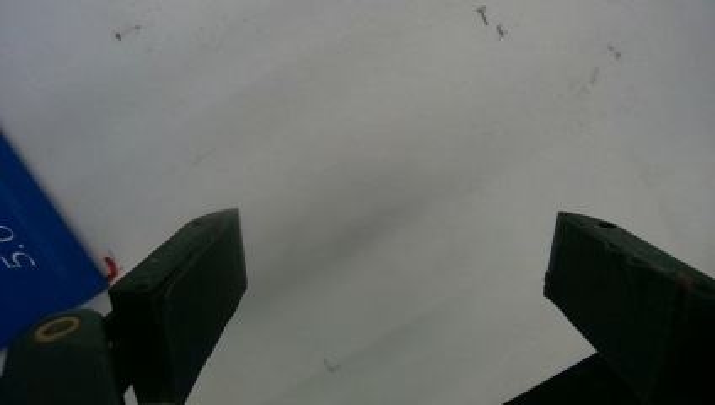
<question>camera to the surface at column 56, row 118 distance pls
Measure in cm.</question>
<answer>14.3</answer>
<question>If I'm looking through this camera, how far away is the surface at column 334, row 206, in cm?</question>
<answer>15.6</answer>
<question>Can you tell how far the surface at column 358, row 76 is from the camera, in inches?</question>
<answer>5.9</answer>
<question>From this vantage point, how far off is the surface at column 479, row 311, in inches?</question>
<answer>6.6</answer>
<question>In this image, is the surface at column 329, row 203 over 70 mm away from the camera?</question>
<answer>yep</answer>
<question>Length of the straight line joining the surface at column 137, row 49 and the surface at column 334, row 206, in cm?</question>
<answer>9.9</answer>
